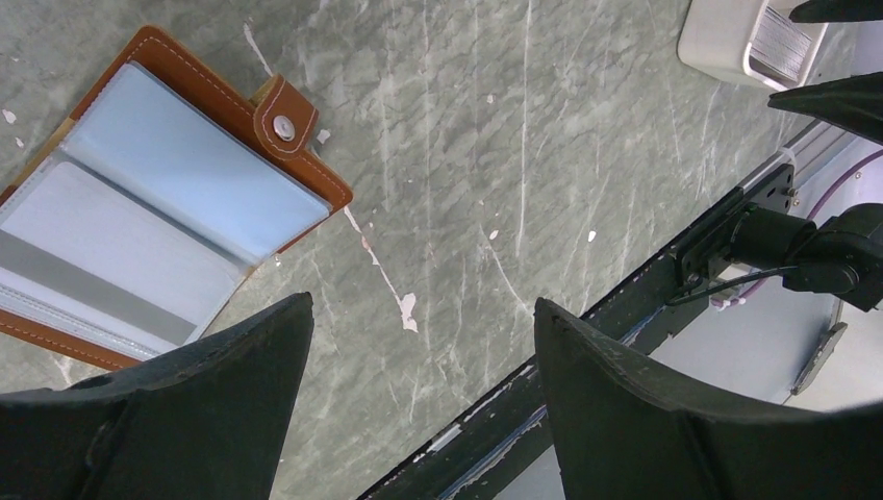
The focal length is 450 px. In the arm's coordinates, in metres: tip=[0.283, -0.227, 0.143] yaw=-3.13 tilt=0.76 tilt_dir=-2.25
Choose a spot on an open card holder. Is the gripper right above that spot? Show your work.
Open card holder: pixel (156, 229)
Where the gripper would land: (312, 217)
Error right in the image ≈ -0.076 m
Error up in the image ≈ 0.007 m (measured in the arm's xy plane; from this camera angle, the point appears below the landing spot)
Image right, in the arm's axes = (cos(yaw), sin(yaw)) = (cos(-3.13), sin(-3.13)) = (-1.000, -0.012)
Image up, in the arm's axes = (-sin(yaw), cos(yaw)) = (0.012, -1.000)
Move = error right · image right + error up · image up = -0.076 · (-1.000, -0.012) + 0.007 · (0.012, -1.000) = (0.076, -0.006) m
New position = tip + move = (0.283, -0.227) + (0.076, -0.006) = (0.359, -0.233) m
Length of the move = √(0.076² + (-0.006)²) = 0.076 m
Lined up (within 0.02 m)? 0.076 ≥ 0.02, so no
